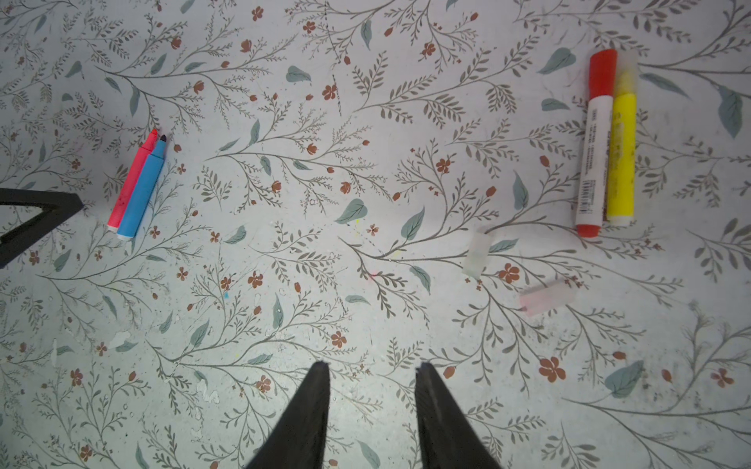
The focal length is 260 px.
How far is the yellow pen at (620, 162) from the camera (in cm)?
21.4
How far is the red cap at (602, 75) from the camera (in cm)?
20.8
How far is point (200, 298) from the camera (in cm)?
28.4
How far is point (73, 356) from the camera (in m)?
0.311
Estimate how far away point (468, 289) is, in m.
0.229
